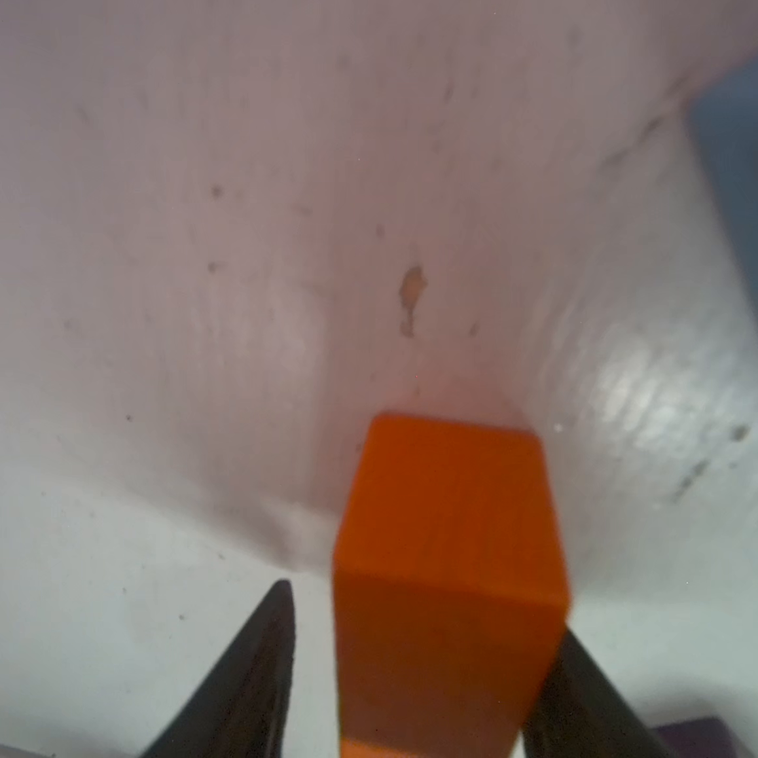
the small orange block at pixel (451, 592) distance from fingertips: 4.7 cm
